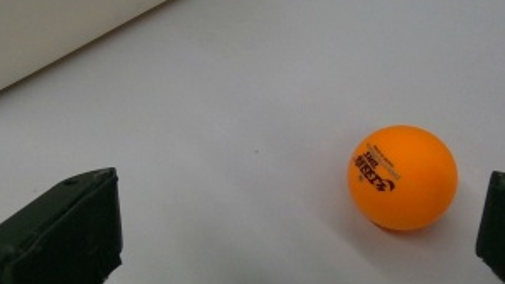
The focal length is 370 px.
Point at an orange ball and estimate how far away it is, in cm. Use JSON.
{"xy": [404, 176], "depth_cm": 12.5}
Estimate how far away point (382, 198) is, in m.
0.13
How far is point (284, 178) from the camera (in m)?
0.17
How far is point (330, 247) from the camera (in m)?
0.15
